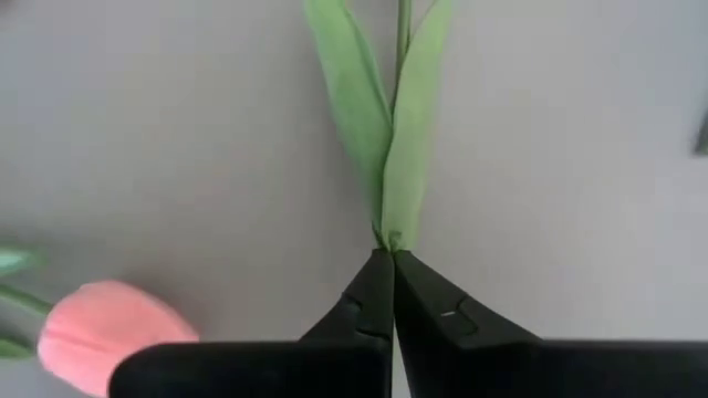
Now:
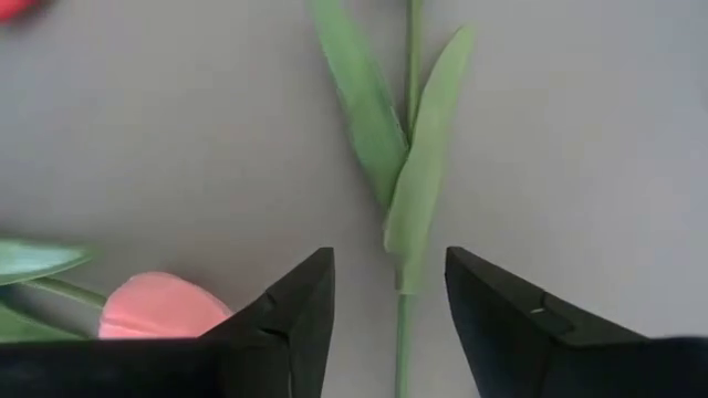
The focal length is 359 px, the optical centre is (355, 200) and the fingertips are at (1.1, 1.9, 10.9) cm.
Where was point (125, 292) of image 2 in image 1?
[72, 302]
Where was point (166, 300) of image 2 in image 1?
[117, 313]
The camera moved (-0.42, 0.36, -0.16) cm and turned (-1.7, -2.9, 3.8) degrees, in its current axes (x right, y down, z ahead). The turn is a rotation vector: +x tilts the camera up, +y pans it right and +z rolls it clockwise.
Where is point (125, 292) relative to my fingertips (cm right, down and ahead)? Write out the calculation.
Same point in image 1: (72, 302)
Lens distortion: small
Without the rotation = (72, 302) rotated by (1.7, 2.9, -3.8) degrees = (109, 304)
Disparity in x = 109 - 125 = -16 px
Pixels from centre = 109 - 355 = -246 px
Depth = (focal length × move right - pixels from centre × move ahead) / disparity = (359 × (-0.42) - (-246) × (-0.16)) / (-16) = (-150.78 - 39.36) / (-16) = -190.14 / (-16) = 11.9 cm
Right of the camera = (x - centre x) × depth / focal length = (125 - 355) × 11.9 / 359 = -7.6 cm
Down from the camera = (y - centre y) × depth / focal length = (292 - 200) × 11.9 / 359 = 3.0 cm
From the fingertips = (right, down, depth) - fingertips = (-7.6, 3.0, 11.9) - (1.1, 1.9, 10.9) = (-8.7, 1.1, 1.0) cm
Would closing now pinch that exact spot? no
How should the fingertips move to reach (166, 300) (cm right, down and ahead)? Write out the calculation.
Same point in image 1: (117, 313)
Lens distortion: small, but the point shifts too little to triangulate reliably
Depth ≈ 11.4 cm
Right of the camera = (x - centre x) × depth / focal length = (166 - 355) × 11.4 / 359 = -6.0 cm
Down from the camera = (y - centre y) × depth / focal length = (300 - 200) × 11.4 / 359 = 3.2 cm
From the fingertips = (right, down, depth) - fingertips = (-6.0, 3.2, 11.4) - (1.1, 1.9, 10.9) = (-7.1, 1.3, 0.5) cm
Would closing now pinch that exact spot? no
